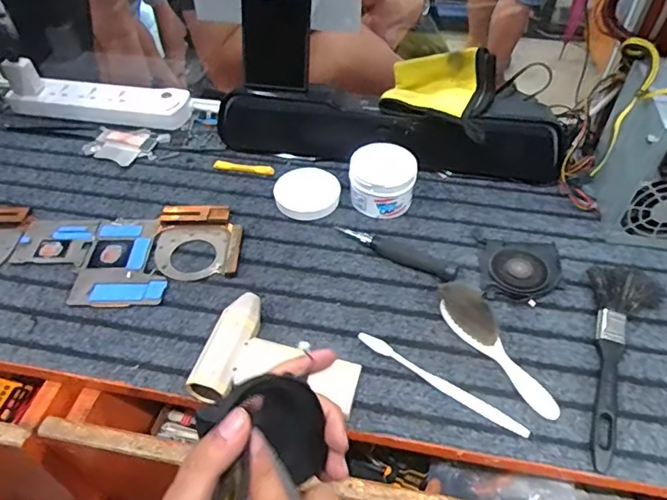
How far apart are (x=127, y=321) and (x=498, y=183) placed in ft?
1.518

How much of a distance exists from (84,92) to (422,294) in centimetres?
56.8

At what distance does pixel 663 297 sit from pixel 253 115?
1.684 feet

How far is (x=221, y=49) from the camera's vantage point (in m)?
0.877

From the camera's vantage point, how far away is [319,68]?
77.7 centimetres

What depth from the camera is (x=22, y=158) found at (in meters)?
0.705

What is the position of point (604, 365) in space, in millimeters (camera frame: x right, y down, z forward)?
(243, 103, 464)

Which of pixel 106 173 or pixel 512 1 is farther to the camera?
pixel 512 1

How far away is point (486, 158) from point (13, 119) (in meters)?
0.664

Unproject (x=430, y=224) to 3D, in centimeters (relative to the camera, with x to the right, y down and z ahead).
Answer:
(11.4, -3.0, 60.9)

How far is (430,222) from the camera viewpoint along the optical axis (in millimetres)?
611

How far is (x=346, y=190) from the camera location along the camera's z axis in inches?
25.09

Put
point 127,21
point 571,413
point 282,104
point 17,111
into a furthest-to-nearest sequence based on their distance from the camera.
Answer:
point 127,21 → point 17,111 → point 282,104 → point 571,413

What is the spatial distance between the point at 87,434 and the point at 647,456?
46.6cm

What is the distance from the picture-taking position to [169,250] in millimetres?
579

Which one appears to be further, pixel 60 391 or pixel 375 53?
pixel 375 53

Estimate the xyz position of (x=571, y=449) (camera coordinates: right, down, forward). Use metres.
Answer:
(0.197, 0.165, 0.427)

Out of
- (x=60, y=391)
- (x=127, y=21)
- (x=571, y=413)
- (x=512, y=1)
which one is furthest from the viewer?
(x=512, y=1)

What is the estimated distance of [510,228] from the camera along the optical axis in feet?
1.973

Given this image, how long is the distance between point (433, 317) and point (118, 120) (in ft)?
1.724

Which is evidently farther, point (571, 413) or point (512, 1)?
point (512, 1)

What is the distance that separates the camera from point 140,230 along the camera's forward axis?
0.599 metres

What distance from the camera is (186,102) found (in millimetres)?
743
